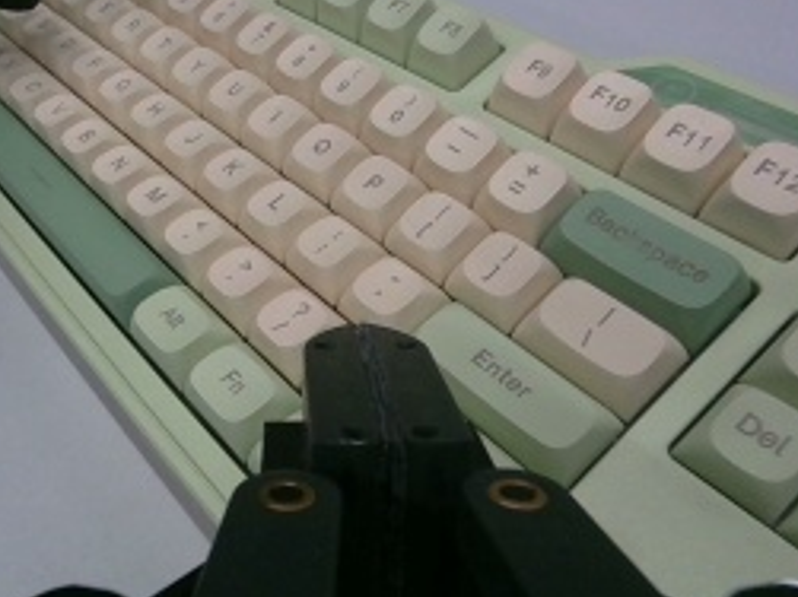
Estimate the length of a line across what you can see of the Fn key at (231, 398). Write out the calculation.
Actual size ≈ 1.6 cm
Endpoints: (208, 421), (266, 366)
Size in the image = √((266 − 208)² + (421 − 366)²) = 80 px
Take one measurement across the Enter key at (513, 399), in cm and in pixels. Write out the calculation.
Actual size ≈ 4.0 cm
Endpoints: (419, 330), (593, 457)
Size in the image = √((593 − 419)² + (457 − 330)²) = 215 px
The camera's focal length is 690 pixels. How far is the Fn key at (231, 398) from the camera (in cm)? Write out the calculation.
Distance = focal length × actual size / size in the image = 690 × 1.6 / 80 = 13.8 cm
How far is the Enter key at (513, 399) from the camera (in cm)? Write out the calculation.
Distance = focal length × actual size / size in the image = 690 × 4.0 / 215 = 12.8 cm
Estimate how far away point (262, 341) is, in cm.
14.8
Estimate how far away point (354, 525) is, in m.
0.075
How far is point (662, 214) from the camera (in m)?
0.143
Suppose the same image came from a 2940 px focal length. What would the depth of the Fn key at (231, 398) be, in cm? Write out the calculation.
Distance = focal length × actual size / size in the image = 2940 × 1.6 / 80 = 58.8 cm
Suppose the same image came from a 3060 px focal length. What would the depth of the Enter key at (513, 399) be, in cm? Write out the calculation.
Distance = focal length × actual size / size in the image = 3060 × 4.0 / 215 = 56.9 cm
